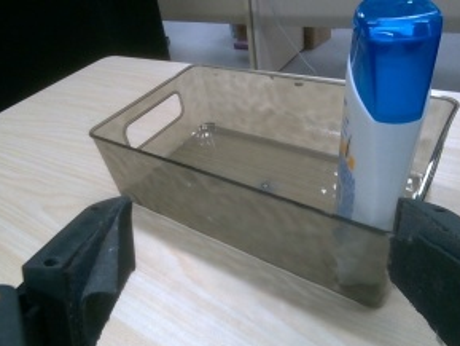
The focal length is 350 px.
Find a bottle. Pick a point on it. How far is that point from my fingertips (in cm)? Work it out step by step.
Where the fingertips would meet: at (256, 211), depth ≈ 11.2 cm
Bottle: at (397, 24), depth ≈ 13.4 cm
Forward = object depth - fingertip depth = 13.4 - 11.2 = 2.2 cm
Right of the fingertips ≈ 5.7 cm
Down from the fingertips ≈ -7.1 cm
Distance = sqrt(forward^2 + right^2 + down^2) = sqrt(2.2^2 + 5.7^2 + (-7.1)^2) = 9.4 cm
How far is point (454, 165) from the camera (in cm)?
31.8
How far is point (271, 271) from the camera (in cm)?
25.9
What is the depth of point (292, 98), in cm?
34.7
